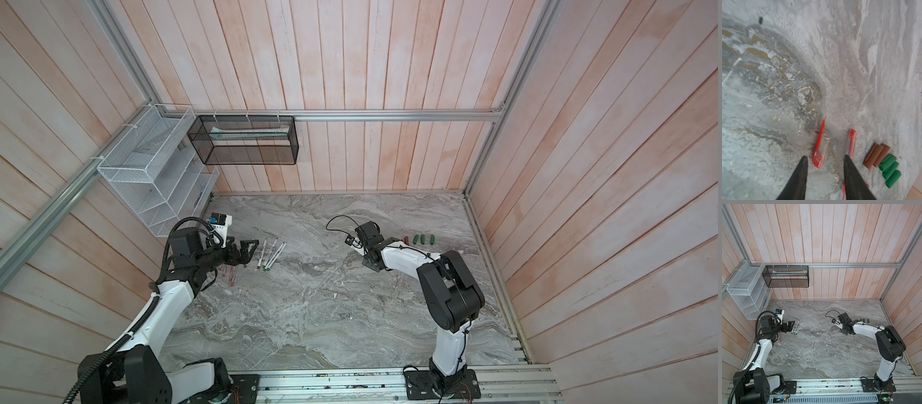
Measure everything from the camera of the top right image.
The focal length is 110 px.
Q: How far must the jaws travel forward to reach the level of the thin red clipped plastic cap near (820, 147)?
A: 0.030 meters forward.
